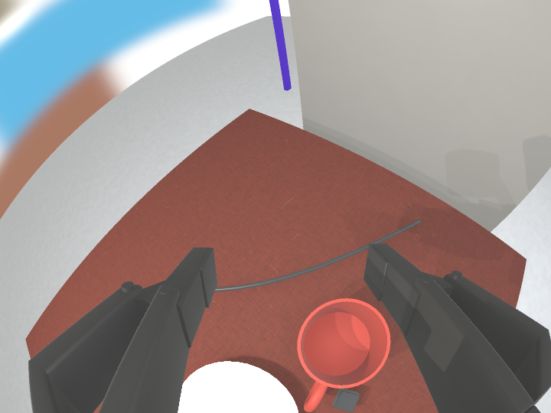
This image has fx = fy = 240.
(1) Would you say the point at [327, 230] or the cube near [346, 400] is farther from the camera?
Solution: The point at [327, 230].
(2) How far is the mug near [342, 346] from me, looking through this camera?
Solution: 235 mm.
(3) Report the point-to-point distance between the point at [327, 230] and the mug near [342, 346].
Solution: 155 mm.
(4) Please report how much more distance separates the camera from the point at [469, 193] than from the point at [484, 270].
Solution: 209 mm.
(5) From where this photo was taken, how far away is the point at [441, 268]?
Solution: 264 mm.
